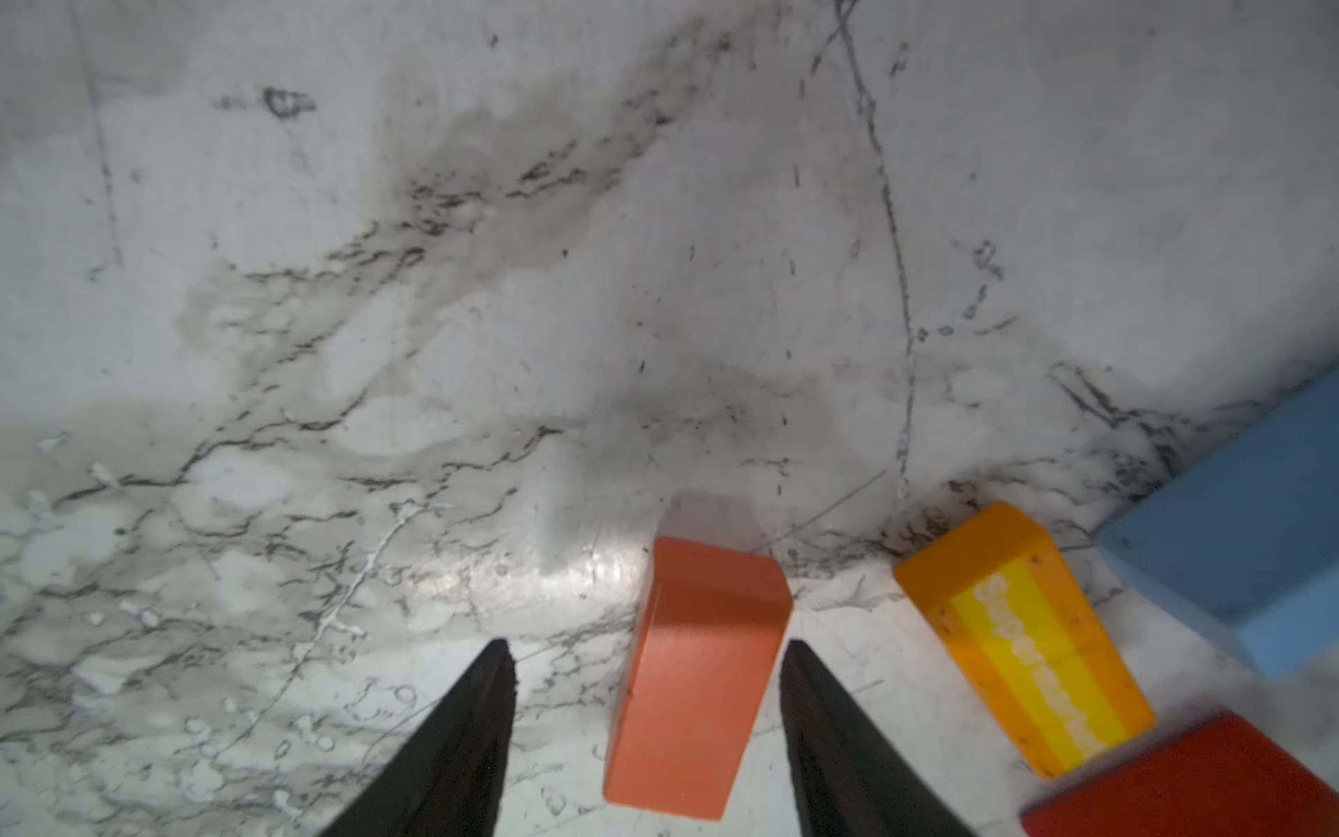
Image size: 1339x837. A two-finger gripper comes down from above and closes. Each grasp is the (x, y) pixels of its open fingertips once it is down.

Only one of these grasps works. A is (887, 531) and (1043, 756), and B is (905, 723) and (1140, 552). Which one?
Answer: A

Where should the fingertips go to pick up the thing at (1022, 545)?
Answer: [[883, 709], [1081, 447]]

